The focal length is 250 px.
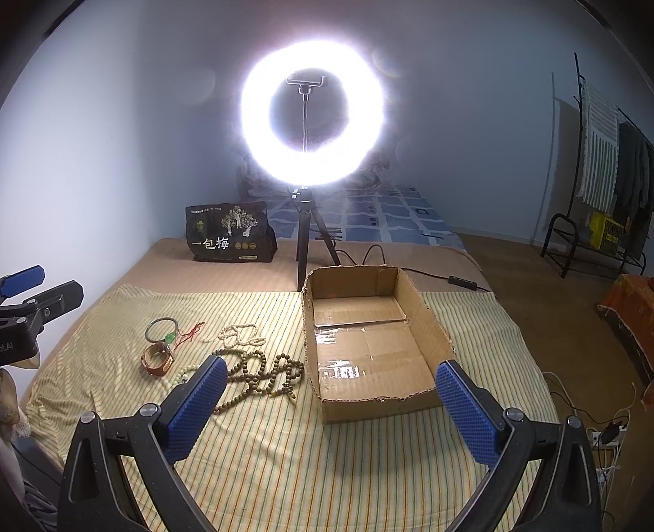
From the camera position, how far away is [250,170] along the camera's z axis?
1162 millimetres

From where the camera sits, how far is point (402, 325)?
0.40 metres

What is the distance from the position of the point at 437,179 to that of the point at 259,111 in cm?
151.5

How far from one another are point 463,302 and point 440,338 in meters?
0.19

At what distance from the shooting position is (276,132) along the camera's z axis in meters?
0.41

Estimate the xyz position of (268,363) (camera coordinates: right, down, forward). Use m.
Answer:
(-0.086, 0.113, 0.343)

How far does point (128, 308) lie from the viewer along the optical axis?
0.43 m

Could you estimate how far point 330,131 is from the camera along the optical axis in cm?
38.0

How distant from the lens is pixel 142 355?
1.037 feet

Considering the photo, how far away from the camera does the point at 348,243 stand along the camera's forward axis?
0.69 m

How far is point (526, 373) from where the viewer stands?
29.8cm

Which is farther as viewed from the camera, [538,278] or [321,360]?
[538,278]

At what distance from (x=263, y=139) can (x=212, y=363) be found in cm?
45.4

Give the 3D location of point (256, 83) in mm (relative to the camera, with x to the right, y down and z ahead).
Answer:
(-130, -364, 333)

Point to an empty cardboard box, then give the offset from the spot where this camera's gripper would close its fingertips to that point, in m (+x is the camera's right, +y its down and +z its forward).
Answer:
(370,340), offset (0.063, 0.048, 0.245)

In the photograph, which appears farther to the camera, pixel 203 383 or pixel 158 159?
pixel 158 159

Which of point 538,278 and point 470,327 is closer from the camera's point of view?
point 470,327

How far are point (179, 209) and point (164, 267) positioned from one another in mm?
336

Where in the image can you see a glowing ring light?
(313, 115)
